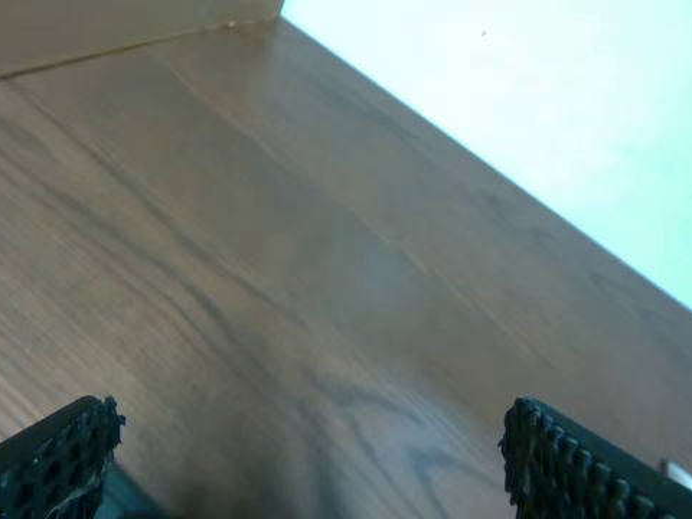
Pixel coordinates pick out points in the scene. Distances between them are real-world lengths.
Straight-line distance, point (528, 117) to point (146, 402)? No need to be exact. Tell me briefly.
=> Roughly 28 inches.
10 inches — is point (121, 343) closer than that to the camera? (Y/N)
=> N
Please report the distance between the lens and point (528, 117). No need to be exact. Tell me briefly.
=> Around 30 inches.
Let me know the depth of point (146, 402). No need to be exact. Tell me briefly.
=> The camera is 14 inches from point (146, 402).
Compute the depth of point (438, 402) in camera coordinates. No need to be exact. Tell me briefly.
=> Looks like 19 inches.
How far is point (84, 38) from where the picture was taken? No need to be exact. Tell me briefly.
=> About 22 inches from the camera.
Is distance camera to point (541, 137) smaller than 20 inches? (Y/N)
=> N
